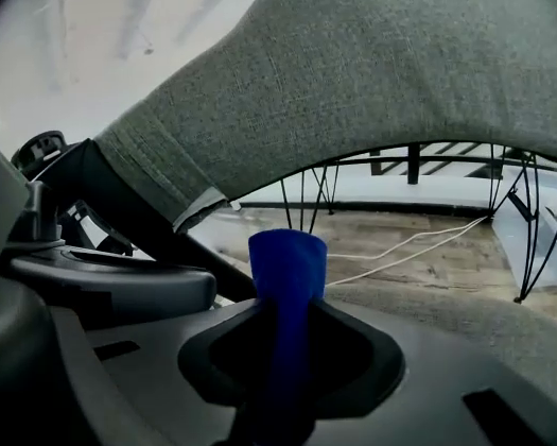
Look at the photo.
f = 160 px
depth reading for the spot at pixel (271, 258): 11cm
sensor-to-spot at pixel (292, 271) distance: 11cm
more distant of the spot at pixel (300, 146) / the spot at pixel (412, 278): the spot at pixel (412, 278)
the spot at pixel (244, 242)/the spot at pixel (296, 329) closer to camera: the spot at pixel (296, 329)
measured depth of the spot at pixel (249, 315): 8cm
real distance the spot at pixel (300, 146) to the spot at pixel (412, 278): 61cm
